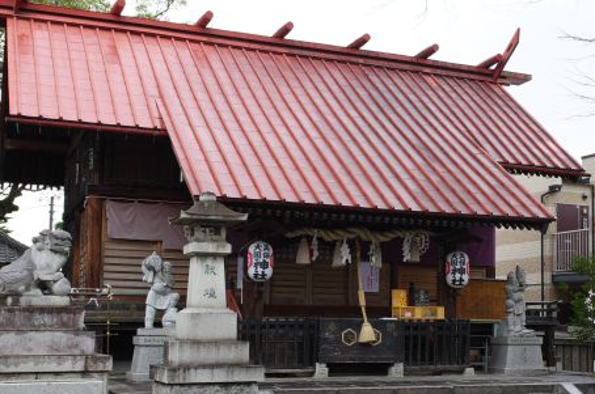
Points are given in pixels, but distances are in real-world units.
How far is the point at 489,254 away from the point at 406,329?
537cm

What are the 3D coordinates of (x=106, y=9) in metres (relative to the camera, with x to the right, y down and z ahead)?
(-5.79, -5.69, 25.56)

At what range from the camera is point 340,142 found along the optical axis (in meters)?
17.6

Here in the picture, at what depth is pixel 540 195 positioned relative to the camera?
1231 inches

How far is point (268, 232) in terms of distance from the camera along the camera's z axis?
51.8ft

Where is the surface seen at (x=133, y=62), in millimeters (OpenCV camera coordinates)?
(-3604, -2956, 18395)

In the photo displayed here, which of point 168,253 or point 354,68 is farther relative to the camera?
point 354,68

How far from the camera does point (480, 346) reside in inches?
767

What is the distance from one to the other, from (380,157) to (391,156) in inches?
11.5

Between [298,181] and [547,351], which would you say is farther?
[547,351]

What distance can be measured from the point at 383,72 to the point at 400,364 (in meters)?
8.64

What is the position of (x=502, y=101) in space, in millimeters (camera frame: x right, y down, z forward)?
(5383, -2510, 21776)

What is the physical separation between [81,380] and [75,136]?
400 inches

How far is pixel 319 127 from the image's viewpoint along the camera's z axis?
17.9 m

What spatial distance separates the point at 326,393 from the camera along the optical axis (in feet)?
41.5

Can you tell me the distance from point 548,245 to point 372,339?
18586mm

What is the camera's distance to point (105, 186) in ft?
55.7

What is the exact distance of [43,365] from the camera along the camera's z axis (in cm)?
1059

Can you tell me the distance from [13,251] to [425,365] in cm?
1749

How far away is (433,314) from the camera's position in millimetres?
16640

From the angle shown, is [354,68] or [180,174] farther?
[354,68]
